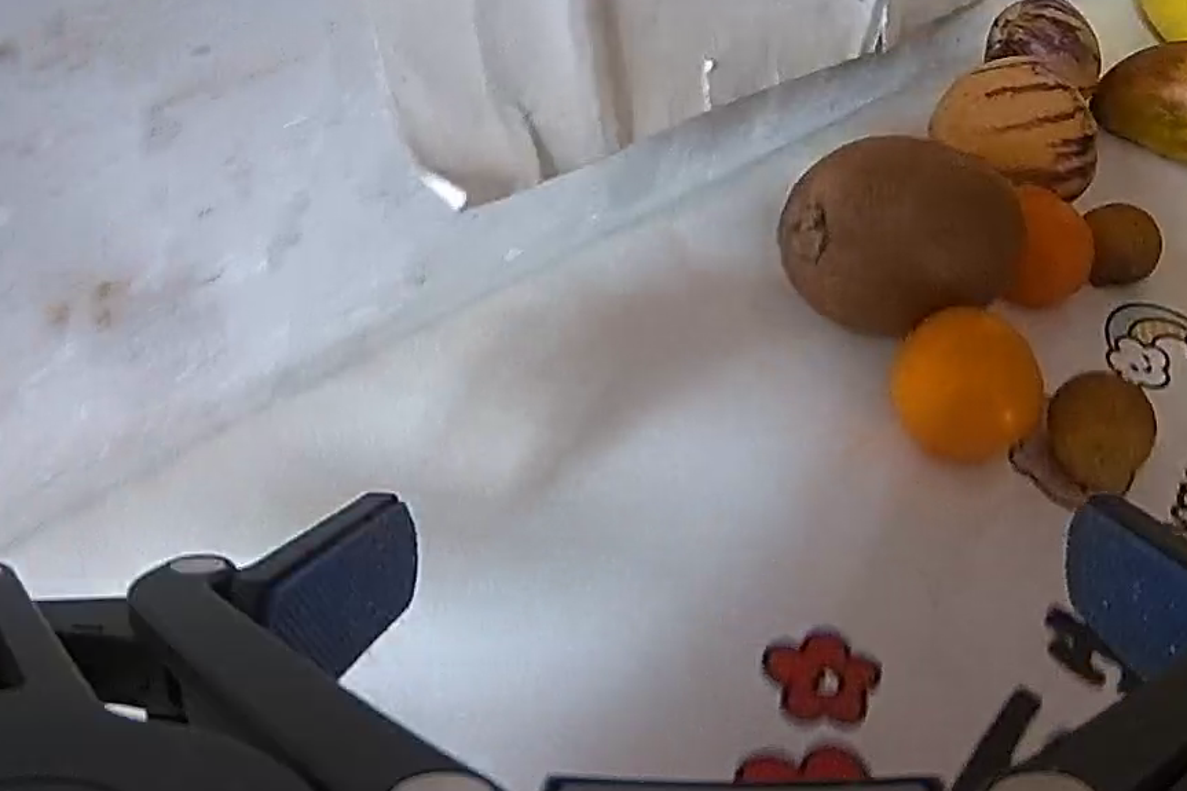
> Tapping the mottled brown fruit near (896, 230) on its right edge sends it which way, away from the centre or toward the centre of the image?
toward the centre
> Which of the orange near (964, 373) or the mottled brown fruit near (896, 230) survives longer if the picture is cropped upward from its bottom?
the mottled brown fruit
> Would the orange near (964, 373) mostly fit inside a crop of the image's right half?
yes
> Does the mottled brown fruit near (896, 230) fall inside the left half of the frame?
no
